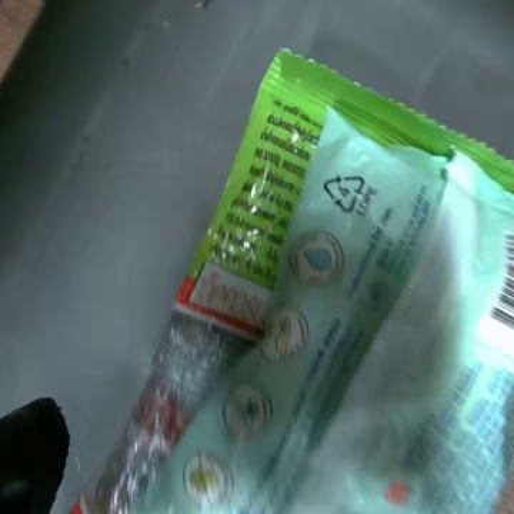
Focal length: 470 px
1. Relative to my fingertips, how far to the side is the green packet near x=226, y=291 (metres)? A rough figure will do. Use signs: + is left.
+0.02
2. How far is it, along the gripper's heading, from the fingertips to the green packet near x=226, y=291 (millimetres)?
38
